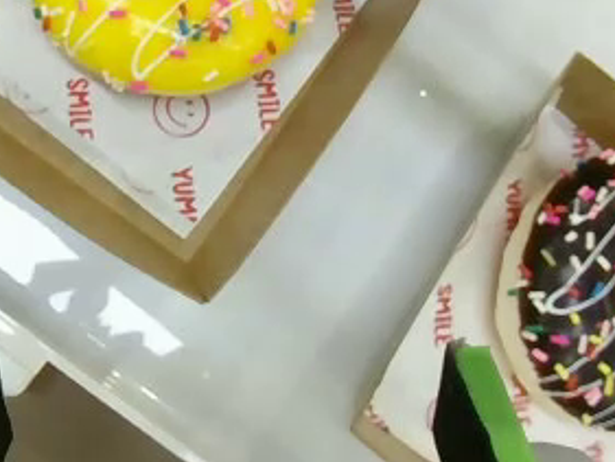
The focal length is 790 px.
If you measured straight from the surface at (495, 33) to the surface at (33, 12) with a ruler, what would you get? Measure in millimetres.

160 mm

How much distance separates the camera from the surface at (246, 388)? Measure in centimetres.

24.6 cm

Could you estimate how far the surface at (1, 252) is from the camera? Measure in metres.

0.226 m

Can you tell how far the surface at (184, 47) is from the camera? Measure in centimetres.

21.3 cm

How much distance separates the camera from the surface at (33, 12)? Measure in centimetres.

21.2 cm

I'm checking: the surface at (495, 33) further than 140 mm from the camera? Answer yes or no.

Yes

